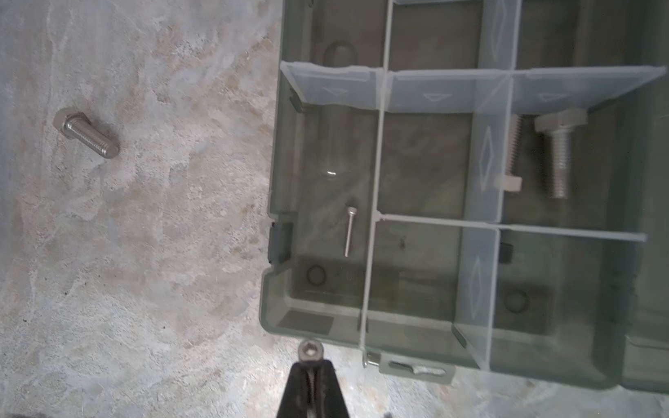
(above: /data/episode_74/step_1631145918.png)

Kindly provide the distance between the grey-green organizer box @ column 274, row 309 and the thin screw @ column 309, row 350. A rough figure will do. roughly 95 millimeters
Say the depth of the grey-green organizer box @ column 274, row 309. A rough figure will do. roughly 181 millimeters
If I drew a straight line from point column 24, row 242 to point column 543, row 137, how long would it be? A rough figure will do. roughly 461 millimeters
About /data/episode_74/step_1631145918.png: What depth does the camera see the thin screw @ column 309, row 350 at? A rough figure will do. roughly 93 millimeters
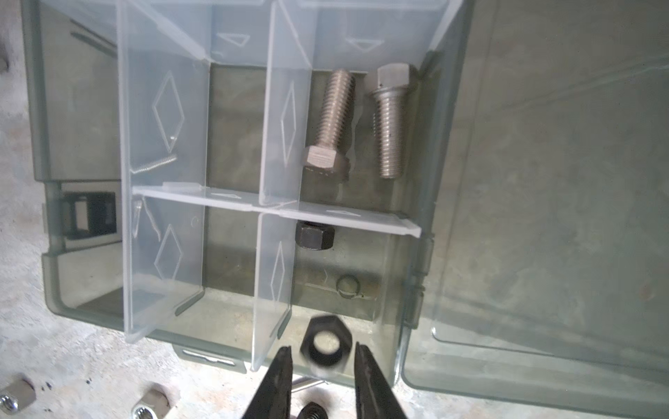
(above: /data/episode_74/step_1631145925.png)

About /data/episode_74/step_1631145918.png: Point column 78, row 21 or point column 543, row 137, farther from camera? point column 78, row 21
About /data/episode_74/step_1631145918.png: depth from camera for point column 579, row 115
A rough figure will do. roughly 179 millimeters
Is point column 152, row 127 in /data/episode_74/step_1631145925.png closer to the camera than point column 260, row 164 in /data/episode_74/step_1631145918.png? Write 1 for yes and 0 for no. 1
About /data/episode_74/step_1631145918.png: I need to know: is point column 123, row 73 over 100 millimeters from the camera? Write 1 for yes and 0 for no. 1
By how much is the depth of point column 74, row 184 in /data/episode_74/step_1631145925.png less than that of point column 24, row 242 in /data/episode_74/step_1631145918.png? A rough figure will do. 114 millimeters
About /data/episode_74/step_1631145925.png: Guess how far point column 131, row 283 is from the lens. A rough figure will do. roughly 115 millimeters
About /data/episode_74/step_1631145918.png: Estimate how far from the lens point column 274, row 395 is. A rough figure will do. roughly 221 millimeters
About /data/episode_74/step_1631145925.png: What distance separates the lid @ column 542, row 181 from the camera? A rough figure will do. roughly 130 millimeters
